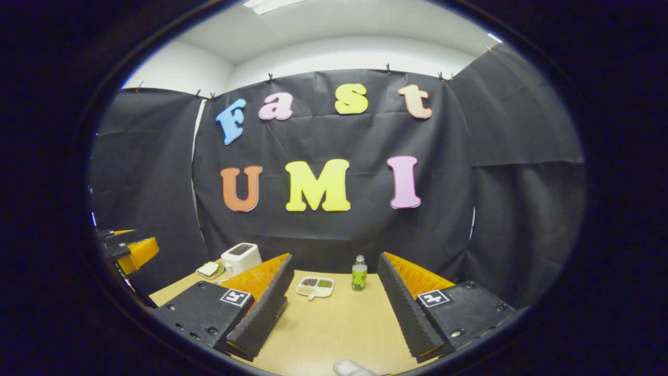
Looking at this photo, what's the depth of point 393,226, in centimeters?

83.6 centimeters.

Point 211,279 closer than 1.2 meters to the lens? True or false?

True.

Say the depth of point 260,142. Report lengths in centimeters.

90.2 centimeters.

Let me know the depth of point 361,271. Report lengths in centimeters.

58.1 centimeters.

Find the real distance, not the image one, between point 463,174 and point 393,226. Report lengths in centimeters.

55.0 centimeters.

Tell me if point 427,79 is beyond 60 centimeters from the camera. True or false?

True.

